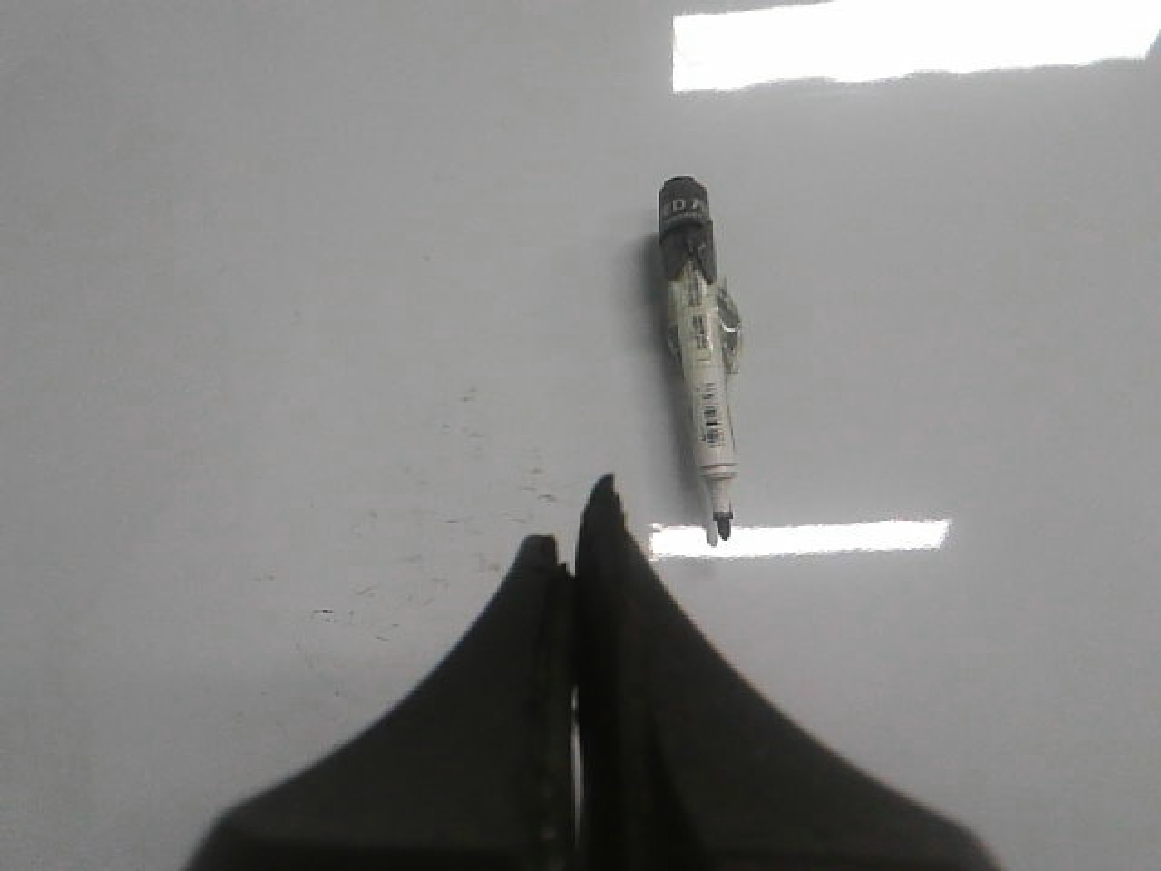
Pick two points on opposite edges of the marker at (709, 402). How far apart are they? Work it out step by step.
Actual size: about 13.4 cm
Endpoints: (690, 179), (722, 537)
Size in pixels = sqrt((722 - 690)^2 + (537 - 179)^2) = 359 px
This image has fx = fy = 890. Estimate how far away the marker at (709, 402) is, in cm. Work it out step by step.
Depth = focal length * actual size / size in pixels = 890 * 13.4 / 359 = 33.2 cm
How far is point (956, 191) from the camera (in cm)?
36.2
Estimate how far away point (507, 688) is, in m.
0.082
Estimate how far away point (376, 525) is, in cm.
33.8
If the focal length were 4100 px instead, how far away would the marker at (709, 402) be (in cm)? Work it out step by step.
Depth = focal length * actual size / size in pixels = 4100 * 13.4 / 359 = 153.0 cm
